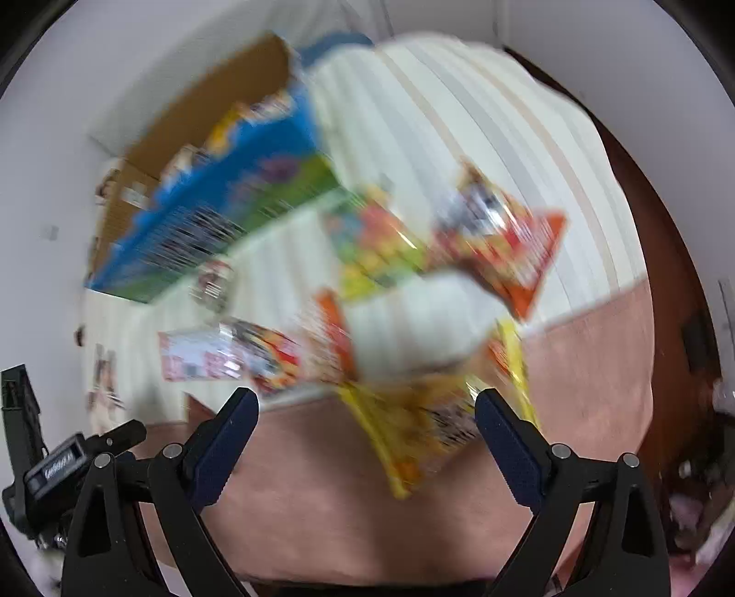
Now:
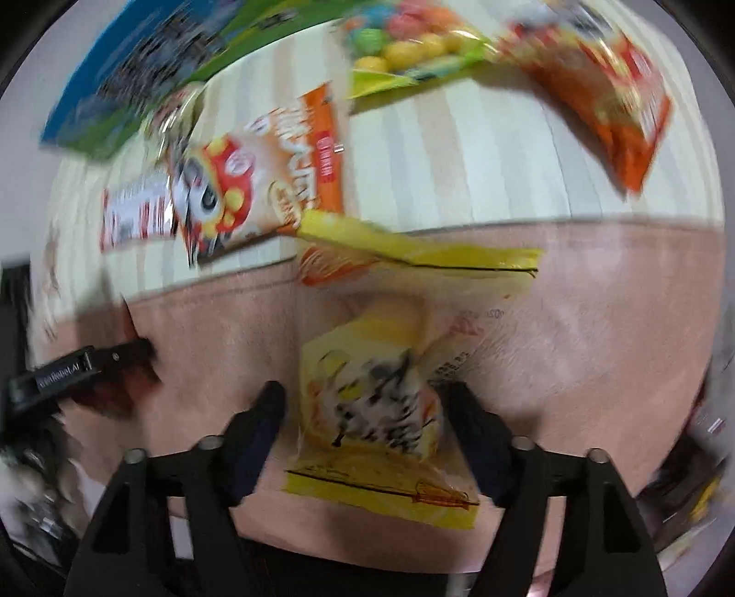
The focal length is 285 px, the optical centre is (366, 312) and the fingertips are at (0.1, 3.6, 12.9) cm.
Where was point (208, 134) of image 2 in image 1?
[250, 304]
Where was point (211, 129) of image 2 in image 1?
[252, 300]
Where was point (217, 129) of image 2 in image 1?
[257, 303]
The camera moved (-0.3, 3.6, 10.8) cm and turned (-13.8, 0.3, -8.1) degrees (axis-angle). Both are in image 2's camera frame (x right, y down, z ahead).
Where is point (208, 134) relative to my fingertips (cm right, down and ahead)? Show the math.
Match in image 1: (250, 304)
Lens distortion: too large to triangulate
Depth ≈ 13.5 cm
Right of the camera ≈ -10.1 cm
Down from the camera ≈ -11.5 cm
From the fingertips = (right, down, depth) - fingertips = (-10.1, -11.5, 13.5) - (0.1, 3.6, 12.9) = (-10.2, -15.1, 0.6) cm
Is that point where the fingertips would close? no
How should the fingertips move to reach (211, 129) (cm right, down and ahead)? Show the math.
Match in image 1: (252, 300)
Lens distortion: too large to triangulate
Depth ≈ 13.5 cm
Right of the camera ≈ -10.0 cm
Down from the camera ≈ -11.9 cm
From the fingertips = (right, down, depth) - fingertips = (-10.0, -11.9, 13.5) - (0.1, 3.6, 12.9) = (-10.1, -15.5, 0.6) cm
Is that point where the fingertips would close? no
